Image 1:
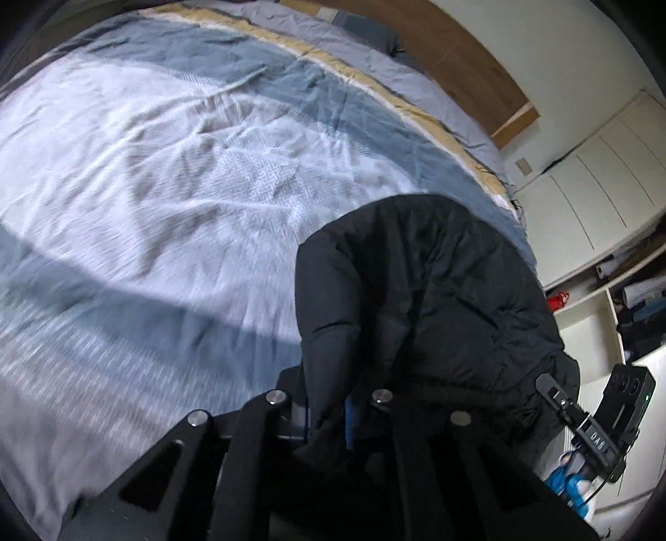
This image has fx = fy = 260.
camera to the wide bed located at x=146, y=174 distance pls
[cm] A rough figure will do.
17
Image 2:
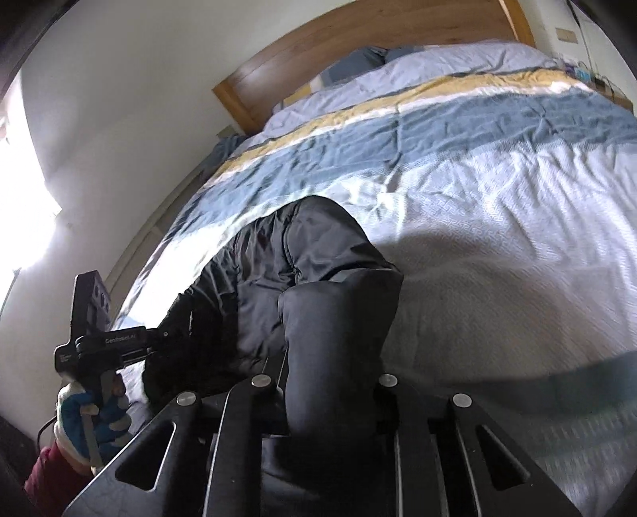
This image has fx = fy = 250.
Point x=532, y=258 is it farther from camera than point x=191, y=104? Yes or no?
no
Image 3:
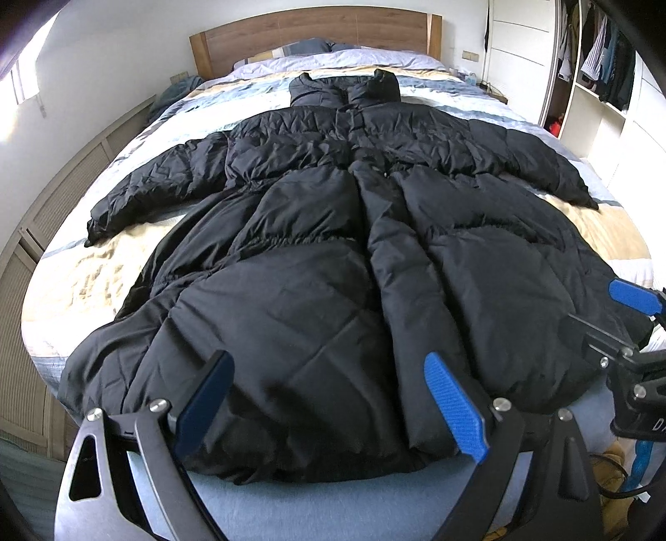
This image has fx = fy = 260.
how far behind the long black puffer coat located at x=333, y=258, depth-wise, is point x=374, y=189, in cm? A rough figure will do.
7
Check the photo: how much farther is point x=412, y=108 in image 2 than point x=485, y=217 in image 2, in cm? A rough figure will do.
30
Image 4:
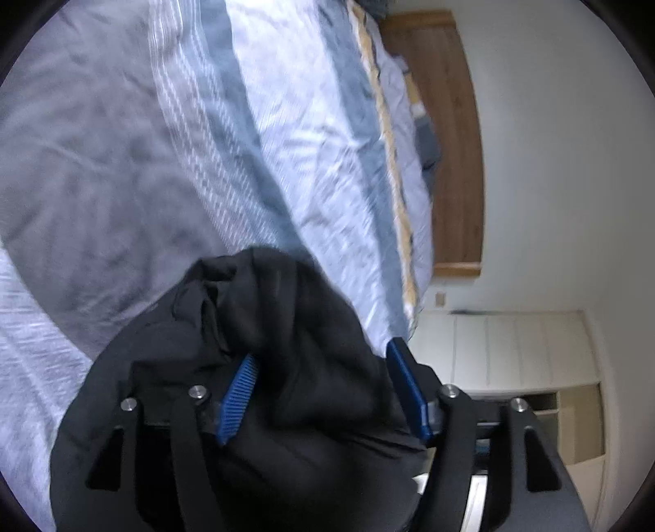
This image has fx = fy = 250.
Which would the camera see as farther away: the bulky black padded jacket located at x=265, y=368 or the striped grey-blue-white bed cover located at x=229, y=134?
striped grey-blue-white bed cover
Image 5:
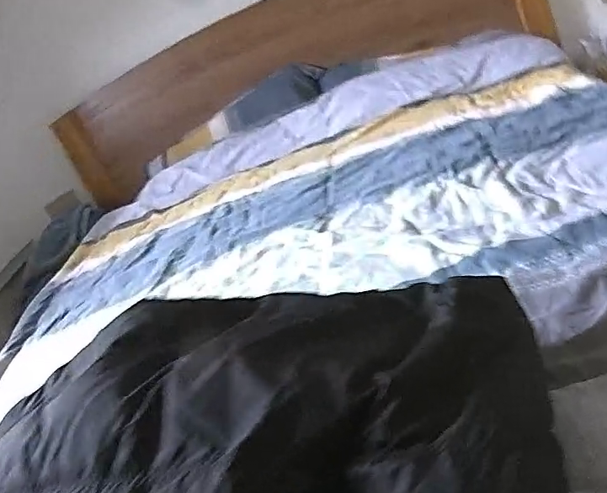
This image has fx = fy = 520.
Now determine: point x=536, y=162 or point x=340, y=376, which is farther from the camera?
point x=536, y=162
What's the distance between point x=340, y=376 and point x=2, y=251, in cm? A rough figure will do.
213
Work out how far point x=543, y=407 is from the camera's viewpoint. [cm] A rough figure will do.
26
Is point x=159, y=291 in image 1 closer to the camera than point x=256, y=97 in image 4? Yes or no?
yes
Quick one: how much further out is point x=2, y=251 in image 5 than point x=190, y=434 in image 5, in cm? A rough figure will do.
168
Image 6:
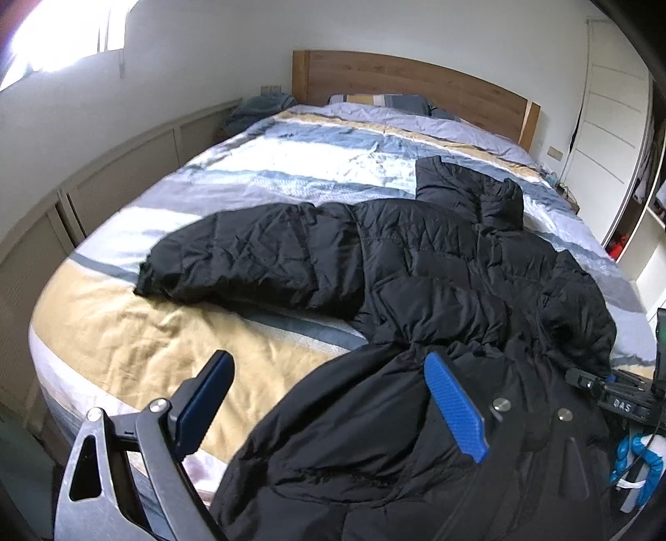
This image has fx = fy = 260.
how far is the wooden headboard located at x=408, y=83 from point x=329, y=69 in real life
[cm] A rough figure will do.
55
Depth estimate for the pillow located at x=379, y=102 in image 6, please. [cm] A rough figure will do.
135
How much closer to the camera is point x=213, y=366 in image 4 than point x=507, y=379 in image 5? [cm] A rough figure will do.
16
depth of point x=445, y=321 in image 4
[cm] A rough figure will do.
204
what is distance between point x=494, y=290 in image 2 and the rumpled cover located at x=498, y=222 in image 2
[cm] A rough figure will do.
8
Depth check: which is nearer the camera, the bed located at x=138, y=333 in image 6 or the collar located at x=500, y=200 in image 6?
bed
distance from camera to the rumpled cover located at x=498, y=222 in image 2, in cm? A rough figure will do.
20
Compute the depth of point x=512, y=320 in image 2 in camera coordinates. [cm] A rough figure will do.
14
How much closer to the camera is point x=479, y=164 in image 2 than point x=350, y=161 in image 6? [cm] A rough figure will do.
46
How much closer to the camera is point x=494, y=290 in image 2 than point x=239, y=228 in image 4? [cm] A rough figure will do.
6
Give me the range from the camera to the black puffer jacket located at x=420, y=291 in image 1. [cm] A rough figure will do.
20
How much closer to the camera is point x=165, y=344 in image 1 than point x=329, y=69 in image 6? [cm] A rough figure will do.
119
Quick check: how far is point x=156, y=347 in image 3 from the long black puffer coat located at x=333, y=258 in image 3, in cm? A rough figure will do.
14
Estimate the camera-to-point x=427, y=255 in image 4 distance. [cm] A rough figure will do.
136
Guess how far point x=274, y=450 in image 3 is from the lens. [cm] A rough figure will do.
10
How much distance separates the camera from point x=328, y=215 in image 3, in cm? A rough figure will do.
23
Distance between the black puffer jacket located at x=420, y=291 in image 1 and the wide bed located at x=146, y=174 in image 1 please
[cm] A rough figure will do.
26
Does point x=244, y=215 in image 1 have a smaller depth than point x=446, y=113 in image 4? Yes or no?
yes
